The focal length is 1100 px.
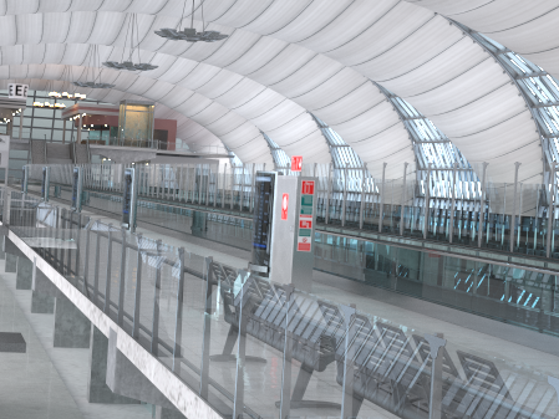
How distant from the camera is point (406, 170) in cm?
2025

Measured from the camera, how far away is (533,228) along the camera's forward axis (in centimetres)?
1608

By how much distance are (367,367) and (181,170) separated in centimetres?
3272

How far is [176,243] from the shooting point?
93.1ft

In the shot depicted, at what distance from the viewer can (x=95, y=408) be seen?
3146 cm

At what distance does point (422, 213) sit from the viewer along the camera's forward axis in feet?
64.1

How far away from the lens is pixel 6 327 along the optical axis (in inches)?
1778

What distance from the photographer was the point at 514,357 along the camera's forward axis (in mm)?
11969

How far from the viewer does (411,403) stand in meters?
4.89

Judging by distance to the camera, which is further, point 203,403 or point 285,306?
point 203,403

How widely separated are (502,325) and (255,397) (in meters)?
7.02

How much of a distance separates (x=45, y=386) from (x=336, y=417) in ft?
95.7

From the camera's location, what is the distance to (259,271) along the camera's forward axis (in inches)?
749

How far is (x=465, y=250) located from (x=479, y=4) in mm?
36513

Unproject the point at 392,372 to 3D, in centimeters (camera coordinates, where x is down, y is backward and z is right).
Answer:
(73, -508, 50)

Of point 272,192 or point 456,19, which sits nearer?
point 272,192

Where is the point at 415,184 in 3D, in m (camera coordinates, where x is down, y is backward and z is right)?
(-0.44, -19.87, 2.37)

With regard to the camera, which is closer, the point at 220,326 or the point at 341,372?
the point at 341,372

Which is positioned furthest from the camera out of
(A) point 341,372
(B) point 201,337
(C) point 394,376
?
(B) point 201,337

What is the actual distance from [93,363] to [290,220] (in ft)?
53.5

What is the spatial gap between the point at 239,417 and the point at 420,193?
12.7 meters

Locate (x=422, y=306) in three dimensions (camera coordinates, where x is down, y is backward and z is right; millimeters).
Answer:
(1331, -15556, 1946)

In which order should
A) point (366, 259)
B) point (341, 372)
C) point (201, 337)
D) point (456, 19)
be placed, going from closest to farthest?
point (341, 372) < point (201, 337) < point (366, 259) < point (456, 19)
